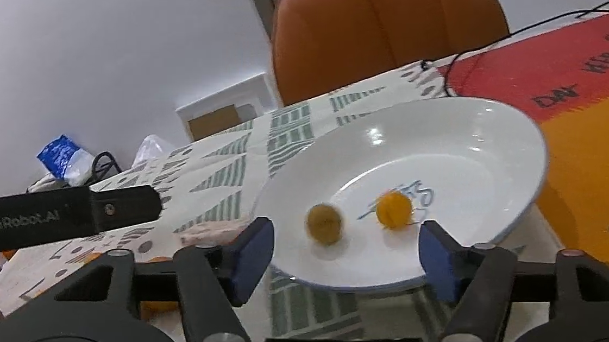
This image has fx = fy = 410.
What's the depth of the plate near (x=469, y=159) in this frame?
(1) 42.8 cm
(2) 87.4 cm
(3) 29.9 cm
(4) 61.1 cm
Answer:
(3) 29.9 cm
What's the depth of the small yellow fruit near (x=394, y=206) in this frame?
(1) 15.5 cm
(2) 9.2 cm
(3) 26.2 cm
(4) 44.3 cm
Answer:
(3) 26.2 cm
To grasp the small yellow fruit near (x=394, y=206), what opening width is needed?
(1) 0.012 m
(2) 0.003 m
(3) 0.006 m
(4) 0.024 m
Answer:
(4) 0.024 m
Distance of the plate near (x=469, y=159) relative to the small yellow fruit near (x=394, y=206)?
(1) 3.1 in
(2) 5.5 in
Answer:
(1) 3.1 in
